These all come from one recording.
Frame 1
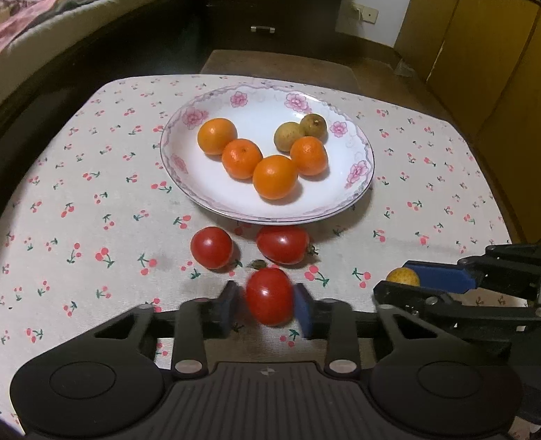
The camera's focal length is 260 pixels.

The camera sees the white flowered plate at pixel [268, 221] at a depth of 6.5 inches.
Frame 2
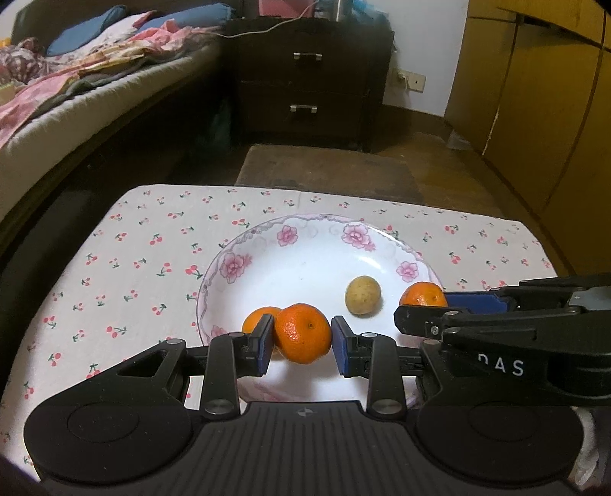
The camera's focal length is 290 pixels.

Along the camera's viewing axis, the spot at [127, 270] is 9.4 inches out.
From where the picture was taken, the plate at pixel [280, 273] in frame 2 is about 9.5 inches away.
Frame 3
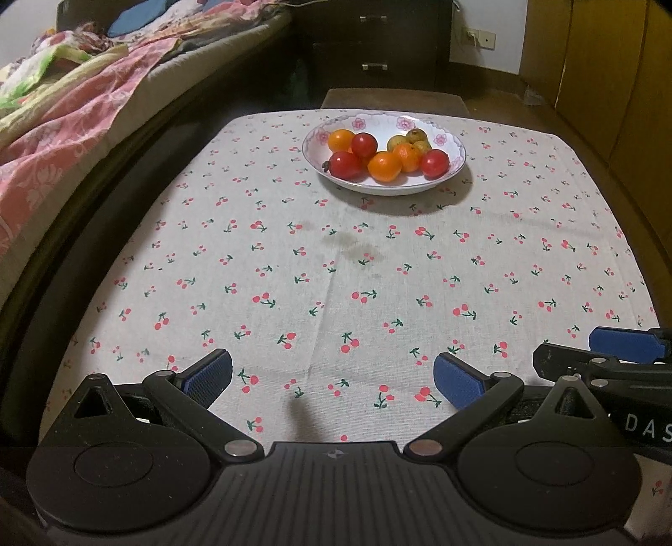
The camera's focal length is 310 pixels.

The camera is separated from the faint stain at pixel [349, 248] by 11.0 inches.
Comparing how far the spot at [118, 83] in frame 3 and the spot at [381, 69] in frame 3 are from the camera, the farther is the spot at [381, 69] in frame 3.
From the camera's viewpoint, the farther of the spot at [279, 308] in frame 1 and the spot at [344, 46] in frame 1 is the spot at [344, 46] in frame 1.
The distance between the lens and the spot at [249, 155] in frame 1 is 8.0 inches.
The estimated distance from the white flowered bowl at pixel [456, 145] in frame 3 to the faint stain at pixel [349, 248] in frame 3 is 7.5 inches.
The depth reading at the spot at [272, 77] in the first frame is 14.9 inches.
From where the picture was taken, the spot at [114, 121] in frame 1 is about 10.2 inches away.
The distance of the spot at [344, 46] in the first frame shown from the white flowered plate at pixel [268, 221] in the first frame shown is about 56.6 inches.
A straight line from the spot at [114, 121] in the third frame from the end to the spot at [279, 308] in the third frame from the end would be 11.1 inches long.
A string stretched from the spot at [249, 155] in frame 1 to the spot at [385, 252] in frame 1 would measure 5.4 inches.
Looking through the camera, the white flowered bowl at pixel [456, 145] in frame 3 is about 12.8 inches away.
